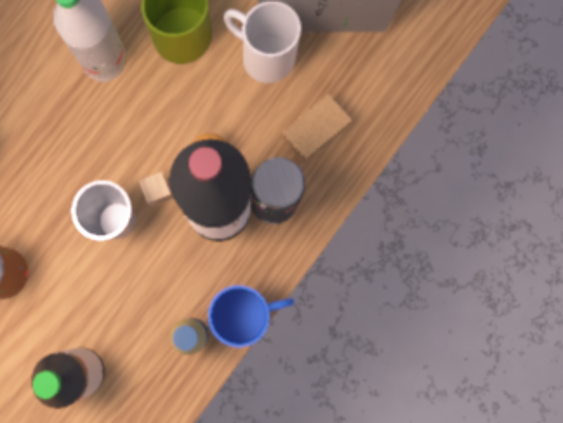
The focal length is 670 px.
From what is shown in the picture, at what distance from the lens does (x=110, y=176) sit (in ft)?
3.08

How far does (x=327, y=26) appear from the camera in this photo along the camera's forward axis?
0.97 m

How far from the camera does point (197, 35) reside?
2.935ft

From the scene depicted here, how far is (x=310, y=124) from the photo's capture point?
0.93m

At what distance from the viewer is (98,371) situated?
857 mm

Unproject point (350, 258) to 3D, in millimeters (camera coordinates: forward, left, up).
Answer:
(1736, -169, -119)

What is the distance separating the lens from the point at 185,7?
97.7cm

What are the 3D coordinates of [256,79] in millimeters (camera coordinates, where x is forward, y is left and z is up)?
(966, 38, 190)

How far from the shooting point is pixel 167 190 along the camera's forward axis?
0.91 metres

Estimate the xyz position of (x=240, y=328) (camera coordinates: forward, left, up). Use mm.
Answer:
(913, 57, -160)

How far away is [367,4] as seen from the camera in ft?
2.95

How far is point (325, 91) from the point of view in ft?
3.19
